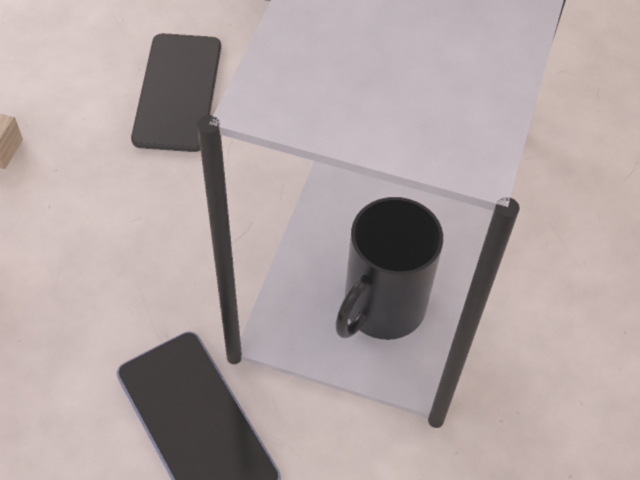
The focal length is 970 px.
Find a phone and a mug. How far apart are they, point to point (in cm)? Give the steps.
Phone: pixel (176, 91), depth ≈ 99.4 cm
Mug: pixel (392, 248), depth ≈ 85.5 cm
Gap in the image plane ≈ 26.5 cm
Depth gap = 99.4 − 85.5 = 13.9 cm
Total distance = √(gap in the image plane² + depth gap²) = √(26.5² + 13.9²) = 29.9 cm
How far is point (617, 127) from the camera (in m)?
0.994
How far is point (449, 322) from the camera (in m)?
0.859
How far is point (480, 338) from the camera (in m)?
0.860
